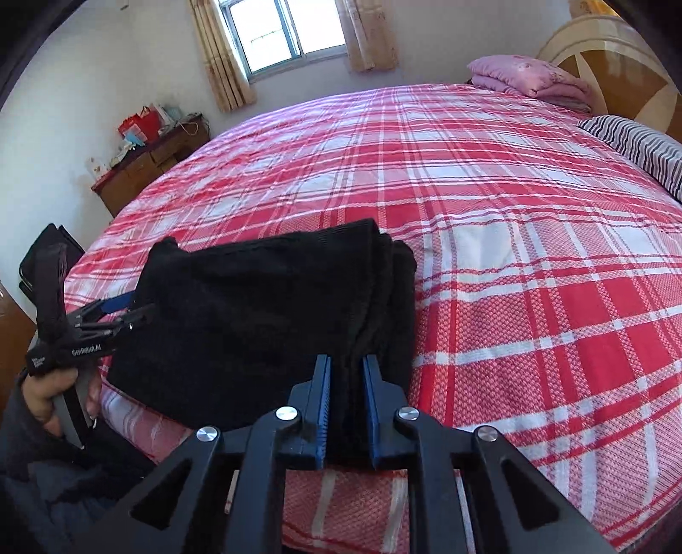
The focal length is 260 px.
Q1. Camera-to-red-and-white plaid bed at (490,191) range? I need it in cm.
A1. ~22.0 cm.

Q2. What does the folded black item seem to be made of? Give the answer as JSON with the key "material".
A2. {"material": "fabric"}

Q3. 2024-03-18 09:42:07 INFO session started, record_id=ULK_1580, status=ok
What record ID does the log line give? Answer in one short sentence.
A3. The record ID is ULK_1580.

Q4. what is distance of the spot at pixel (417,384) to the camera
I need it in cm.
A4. ~11.9 cm.

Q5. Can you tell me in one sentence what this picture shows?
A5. A gripper reaches toward a folded black cloth on a bed with a red-and-white plaid cover, while a hand at the left holds another gripper device in a bedroom with a window.

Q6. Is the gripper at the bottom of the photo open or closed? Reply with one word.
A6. Open

